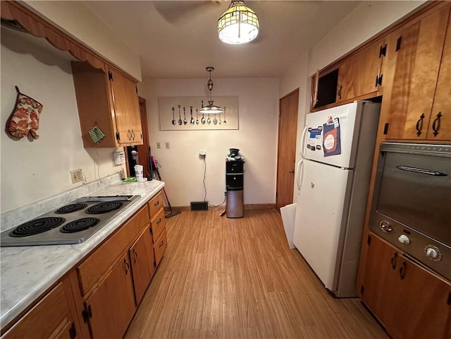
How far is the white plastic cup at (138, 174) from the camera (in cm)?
217.8
